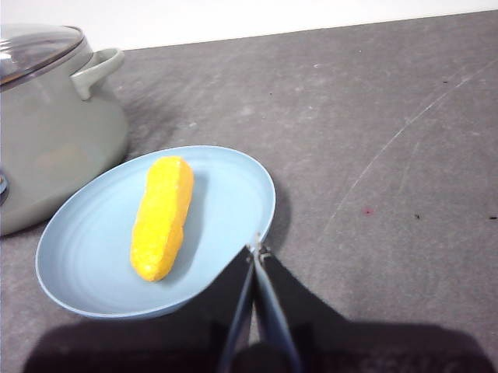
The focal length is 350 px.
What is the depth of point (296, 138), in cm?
40.0
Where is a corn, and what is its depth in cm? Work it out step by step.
Position in the image: (161, 216)
Edges: (137, 213), (185, 223)
Size in the image = √((185 − 137)² + (223 − 213)²) = 49 px
Physical size ≈ 4.0 cm
Distance from the camera = focal length × physical size / size in the image = 350 × 4.0 / 49 = 28.6 cm
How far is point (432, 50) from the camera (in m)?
0.524
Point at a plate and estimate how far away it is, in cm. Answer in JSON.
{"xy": [86, 249], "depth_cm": 30.4}
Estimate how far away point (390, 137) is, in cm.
36.9
